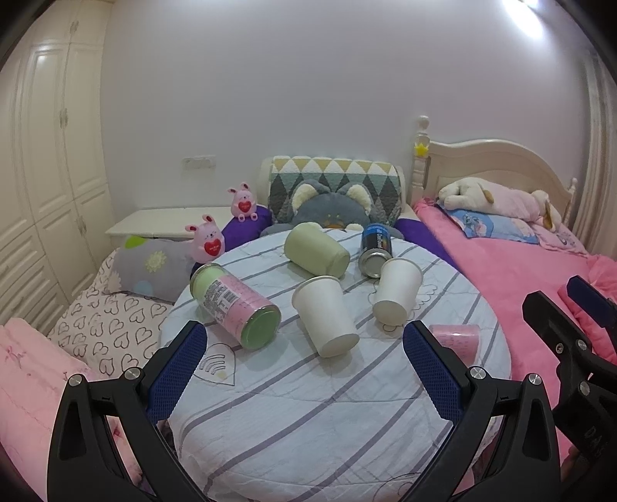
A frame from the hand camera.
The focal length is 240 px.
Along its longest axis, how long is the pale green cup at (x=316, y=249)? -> The span of the pale green cup at (x=316, y=249) along its longest direction is 122 mm.
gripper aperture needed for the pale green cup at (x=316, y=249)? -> The breadth of the pale green cup at (x=316, y=249) is about 74 mm.
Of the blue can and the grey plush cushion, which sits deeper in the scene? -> Of the two, the blue can and the grey plush cushion, the farther is the grey plush cushion.
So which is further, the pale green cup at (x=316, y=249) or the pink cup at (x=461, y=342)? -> Of the pale green cup at (x=316, y=249) and the pink cup at (x=461, y=342), the more remote from the camera is the pale green cup.
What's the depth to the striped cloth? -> Measured from the camera, the striped cloth is 218 mm away.
